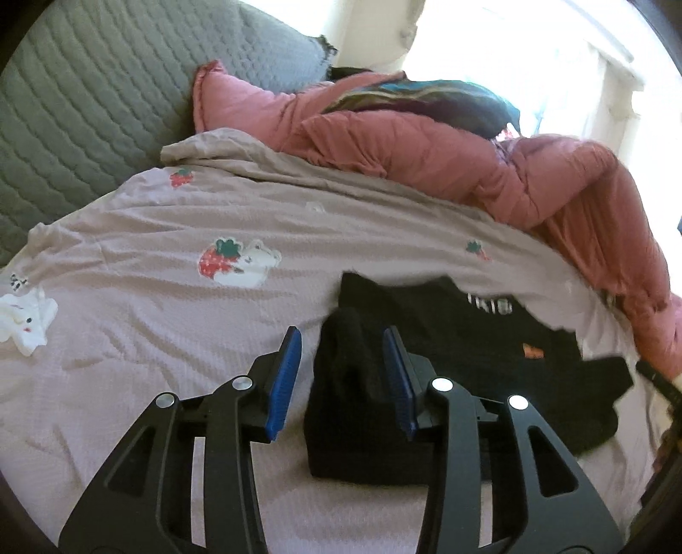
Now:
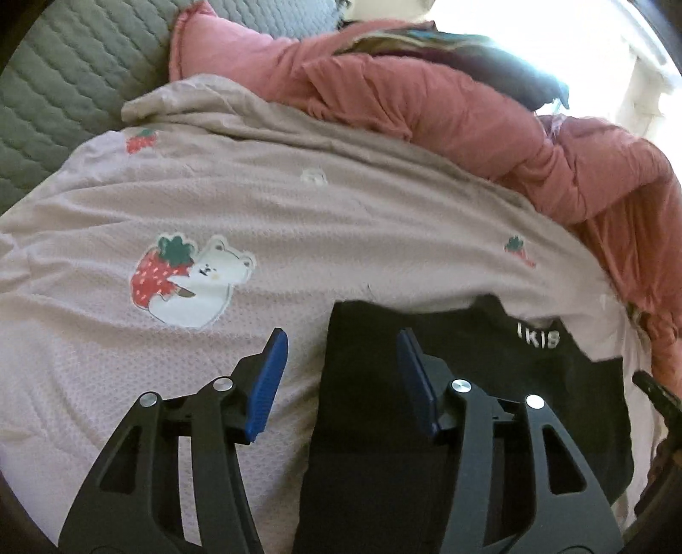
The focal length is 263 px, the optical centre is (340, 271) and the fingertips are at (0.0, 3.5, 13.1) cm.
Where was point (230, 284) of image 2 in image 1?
[267, 267]
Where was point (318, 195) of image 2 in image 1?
[320, 219]
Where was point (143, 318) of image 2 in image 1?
[210, 282]
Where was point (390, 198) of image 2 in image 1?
[371, 220]
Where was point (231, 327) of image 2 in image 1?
[270, 287]
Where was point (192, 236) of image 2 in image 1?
[240, 239]
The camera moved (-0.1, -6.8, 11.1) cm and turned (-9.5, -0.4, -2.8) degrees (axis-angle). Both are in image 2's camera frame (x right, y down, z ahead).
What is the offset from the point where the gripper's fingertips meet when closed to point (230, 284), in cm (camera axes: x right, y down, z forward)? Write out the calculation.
Match in image 1: (267, 267)
Lens distortion: small
Corrected for the turn = (267, 267) rotated by (9.5, 0.4, 2.8) degrees = (269, 219)
Shift in y = 219 - 284 = -65 px
Pixels from centre = 219 - 271 = -52 px
Depth = (focal length · move down - pixels from centre · move ahead) / shift = (263 · (-6.8) - (-52) · 11.1) / (-65) = (-1788.4 - (-577.2)) / (-65) = -1211.2 / (-65) = 18.6 cm
Right of the camera ≈ -8.3 cm
Down from the camera ≈ 1.0 cm
From the fingertips = (right, down, depth) - fingertips = (-8.3, 1.0, 18.6) - (0.0, 3.5, 13.1) = (-8.3, -2.5, 5.5) cm
Between the fingers? no
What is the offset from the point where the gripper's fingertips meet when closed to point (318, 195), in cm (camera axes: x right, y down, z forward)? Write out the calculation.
Match in image 1: (320, 219)
Lens distortion: small
Corrected for the turn = (320, 219) rotated by (9.5, 0.4, 2.8) degrees = (325, 171)
Shift in y = 171 - 195 = -24 px
Pixels from centre = 171 - 271 = -100 px
Depth = (focal length · move down - pixels from centre · move ahead) / shift = (263 · (-6.8) - (-100) · 11.1) / (-24) = (-1788.4 - (-1110)) / (-24) = -678.4 / (-24) = 28.3 cm
Right of the camera ≈ -2.4 cm
Down from the camera ≈ -8.5 cm
From the fingertips = (right, down, depth) - fingertips = (-2.4, -8.5, 28.3) - (0.0, 3.5, 13.1) = (-2.4, -12.0, 15.2) cm
Between the fingers? no
